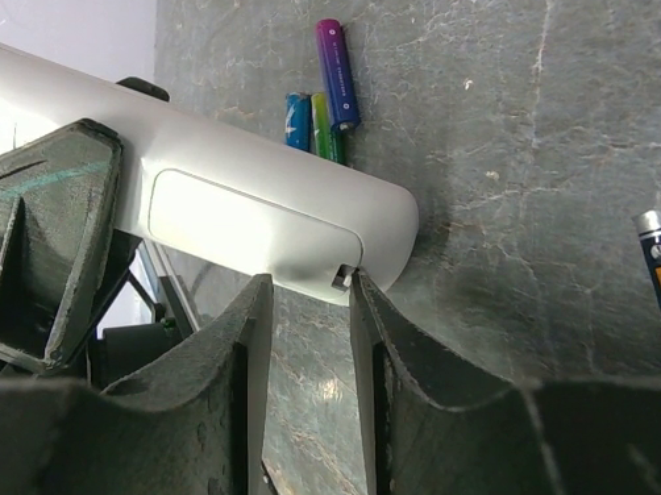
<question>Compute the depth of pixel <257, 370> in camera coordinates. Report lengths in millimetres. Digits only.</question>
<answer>106</answer>
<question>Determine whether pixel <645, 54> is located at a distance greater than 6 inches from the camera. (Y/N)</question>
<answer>N</answer>
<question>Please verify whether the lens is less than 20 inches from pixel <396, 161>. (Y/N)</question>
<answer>Y</answer>
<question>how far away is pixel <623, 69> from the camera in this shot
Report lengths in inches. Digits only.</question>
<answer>3.9</answer>
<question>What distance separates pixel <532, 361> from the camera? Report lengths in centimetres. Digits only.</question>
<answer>12.2</answer>
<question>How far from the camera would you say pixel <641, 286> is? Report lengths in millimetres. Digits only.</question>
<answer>99</answer>
